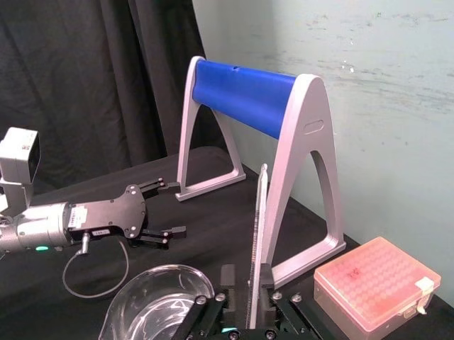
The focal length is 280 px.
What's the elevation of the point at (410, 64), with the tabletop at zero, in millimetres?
220 mm
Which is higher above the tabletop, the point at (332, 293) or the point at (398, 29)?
the point at (398, 29)
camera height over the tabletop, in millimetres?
327 mm
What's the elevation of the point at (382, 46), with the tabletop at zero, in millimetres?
249 mm
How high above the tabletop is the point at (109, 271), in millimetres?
0 mm
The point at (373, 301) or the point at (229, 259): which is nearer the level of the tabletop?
the point at (229, 259)
